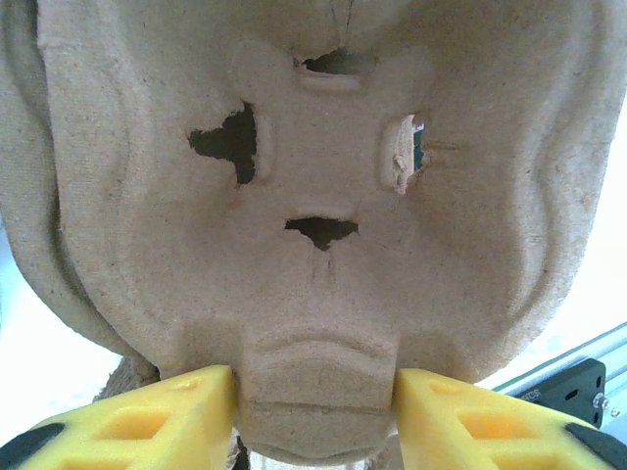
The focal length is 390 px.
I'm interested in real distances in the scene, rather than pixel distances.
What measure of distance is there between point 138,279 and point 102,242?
0.011 meters

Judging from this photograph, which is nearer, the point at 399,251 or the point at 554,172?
the point at 554,172

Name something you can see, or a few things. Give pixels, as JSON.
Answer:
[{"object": "carrier", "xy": [313, 196]}]

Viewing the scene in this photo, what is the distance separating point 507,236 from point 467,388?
3.3cm

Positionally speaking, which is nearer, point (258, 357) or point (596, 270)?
point (258, 357)

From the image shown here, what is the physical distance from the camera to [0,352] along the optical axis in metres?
0.144

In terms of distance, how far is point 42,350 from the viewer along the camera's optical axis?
5.90 inches

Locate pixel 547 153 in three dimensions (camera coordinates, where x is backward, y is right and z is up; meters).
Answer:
(-0.079, 0.048, 0.017)

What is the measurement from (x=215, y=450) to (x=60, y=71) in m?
0.080

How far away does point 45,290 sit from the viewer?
0.272ft

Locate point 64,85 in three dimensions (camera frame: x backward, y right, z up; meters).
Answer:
(-0.071, -0.046, 0.028)

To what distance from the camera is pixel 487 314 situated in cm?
8.9

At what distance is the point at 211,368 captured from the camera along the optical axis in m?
0.087

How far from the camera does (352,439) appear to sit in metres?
0.088

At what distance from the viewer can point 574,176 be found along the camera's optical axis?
79 mm

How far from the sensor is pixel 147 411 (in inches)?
2.79

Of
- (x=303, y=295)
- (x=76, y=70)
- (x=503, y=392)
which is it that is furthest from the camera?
(x=503, y=392)
